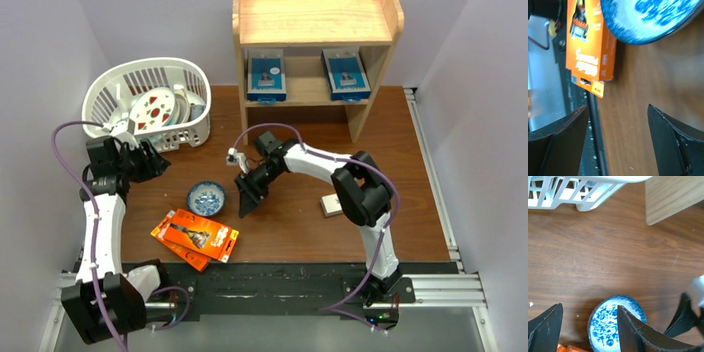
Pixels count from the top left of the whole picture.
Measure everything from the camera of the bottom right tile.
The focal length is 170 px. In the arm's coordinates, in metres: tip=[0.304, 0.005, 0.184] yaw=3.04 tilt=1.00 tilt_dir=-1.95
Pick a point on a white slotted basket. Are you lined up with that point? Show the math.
White slotted basket: at (544, 187)
Where the gripper would land if lowered vertically: (554, 301)
Gap right in the image ≈ -0.035 m
Gap up in the image ≈ 0.146 m
Image right, in the arm's axes = (cos(yaw), sin(yaw)) = (cos(3.04), sin(3.04)) = (-0.995, 0.101)
Image up, in the arm's axes = (-sin(yaw), cos(yaw)) = (-0.101, -0.995)
Move = gap right * image right + gap up * image up = -0.035 * (-0.995, 0.101) + 0.146 * (-0.101, -0.995) = (0.020, -0.149) m
Target = tip + move = (0.304, 0.005) + (0.020, -0.149) = (0.324, -0.144) m
Distance to move = sqrt(0.020^2 + (-0.149)^2) = 0.150 m
Lined up (within 0.02 m)? 0.150 >= 0.02, so no
